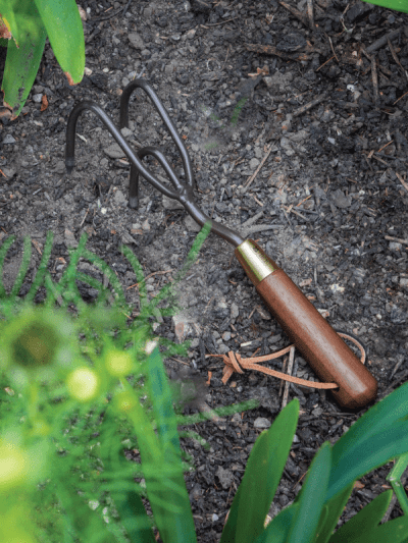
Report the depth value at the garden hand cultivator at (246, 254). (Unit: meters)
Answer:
About 0.435 m.
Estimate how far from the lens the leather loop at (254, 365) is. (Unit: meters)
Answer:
I'd say 0.438 m.
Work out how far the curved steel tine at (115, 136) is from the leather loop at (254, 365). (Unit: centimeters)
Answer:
My estimate is 18.6 cm.
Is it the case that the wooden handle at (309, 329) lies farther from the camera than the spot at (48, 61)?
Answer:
No.
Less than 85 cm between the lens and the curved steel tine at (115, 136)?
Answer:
Yes.
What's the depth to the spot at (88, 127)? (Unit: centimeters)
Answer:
Roughly 50.0 cm from the viewpoint.
